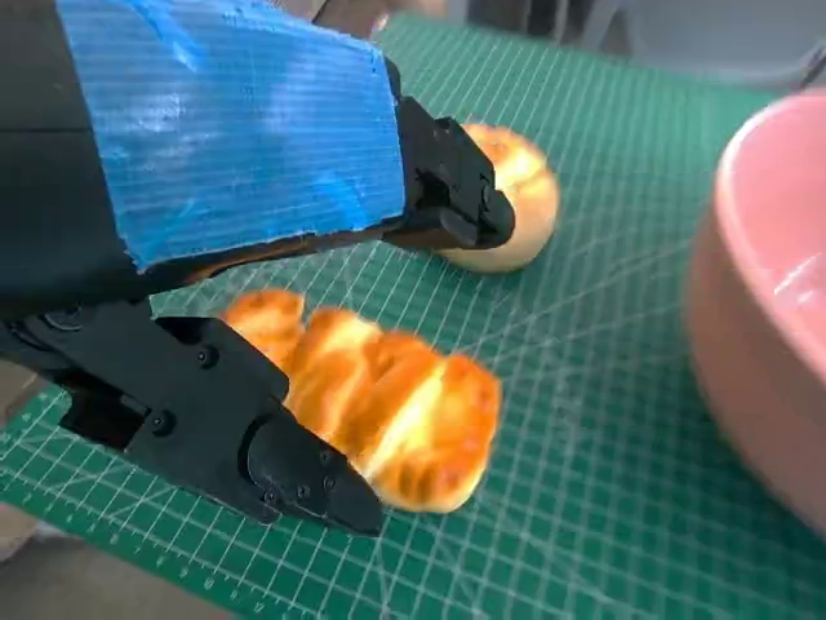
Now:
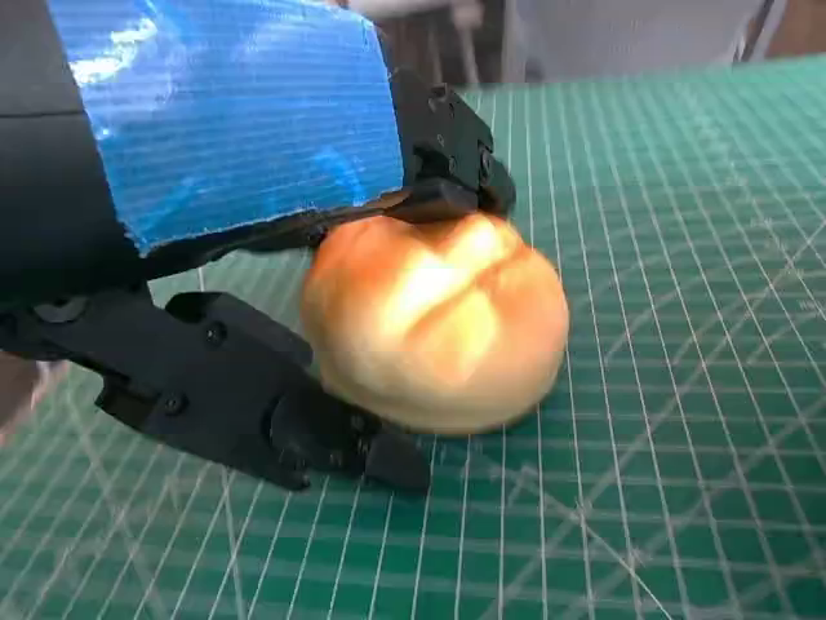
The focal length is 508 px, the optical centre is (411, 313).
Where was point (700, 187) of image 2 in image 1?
[680, 181]
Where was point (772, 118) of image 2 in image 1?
hidden
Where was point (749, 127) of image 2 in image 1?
hidden
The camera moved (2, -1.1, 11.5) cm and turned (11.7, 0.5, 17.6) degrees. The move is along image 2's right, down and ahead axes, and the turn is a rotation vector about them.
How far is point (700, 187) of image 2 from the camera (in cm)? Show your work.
Same point in image 1: (680, 181)
Lens distortion: small
Without the rotation = (680, 181) rotated by (-11.7, -0.5, -17.6) degrees = (628, 216)
Shift in x = 628 - 700 = -72 px
Pixels from centre = 628 - 411 = 217 px
Depth = (focal length * move right - pixels from centre * move ahead) / shift = (508 * 2 - 217 * 11.5) / (-72) = (1016 - 2495.5) / (-72) = -1479.5 / (-72) = 20.5 cm
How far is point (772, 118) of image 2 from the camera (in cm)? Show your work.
Same point in image 1: hidden, so can't triangulate
Depth by eye ≈ 23.5 cm
